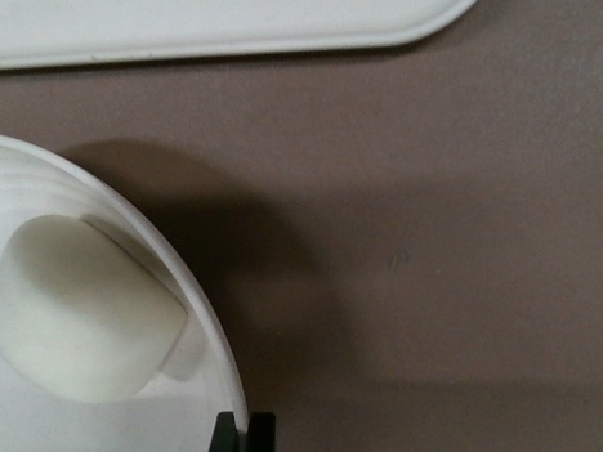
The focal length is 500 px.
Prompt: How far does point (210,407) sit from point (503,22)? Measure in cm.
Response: approx. 15.3 cm

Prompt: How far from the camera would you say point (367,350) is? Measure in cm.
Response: approx. 17.2 cm

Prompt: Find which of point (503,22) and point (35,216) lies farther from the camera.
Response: point (35,216)

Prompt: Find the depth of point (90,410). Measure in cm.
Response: approx. 19.4 cm

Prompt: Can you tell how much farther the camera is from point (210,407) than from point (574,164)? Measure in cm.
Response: approx. 2.4 cm

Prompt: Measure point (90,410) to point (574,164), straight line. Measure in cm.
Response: approx. 19.4 cm

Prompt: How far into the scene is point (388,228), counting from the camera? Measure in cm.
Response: approx. 16.4 cm

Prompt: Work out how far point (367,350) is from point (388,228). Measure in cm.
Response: approx. 4.4 cm

